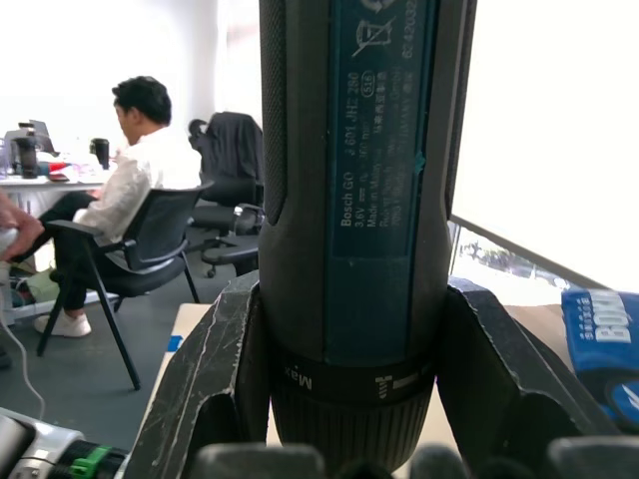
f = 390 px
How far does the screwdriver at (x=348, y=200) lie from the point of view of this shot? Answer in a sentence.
The screwdriver at (x=348, y=200) has a depth from the camera of 6.2 centimetres.
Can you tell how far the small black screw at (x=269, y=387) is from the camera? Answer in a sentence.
I don't see any small black screw in this image.
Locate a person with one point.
(x=120, y=189)
